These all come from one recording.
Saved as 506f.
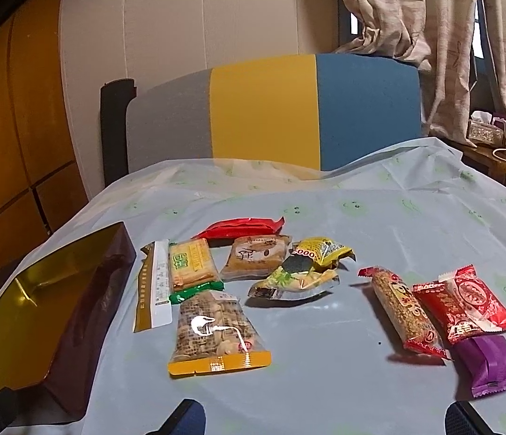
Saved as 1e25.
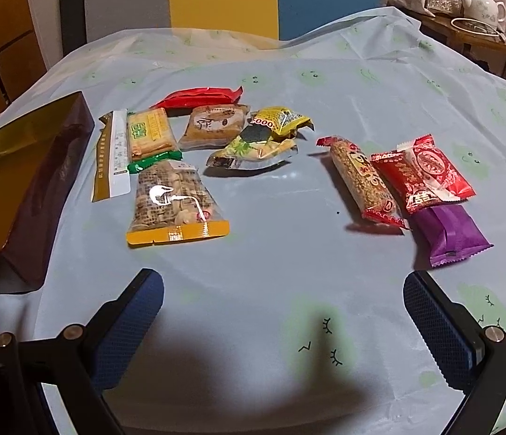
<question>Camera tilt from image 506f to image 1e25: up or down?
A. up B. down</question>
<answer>B</answer>
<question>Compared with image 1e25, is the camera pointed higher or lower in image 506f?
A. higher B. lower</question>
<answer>A</answer>
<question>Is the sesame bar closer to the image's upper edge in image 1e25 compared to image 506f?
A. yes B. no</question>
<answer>A</answer>
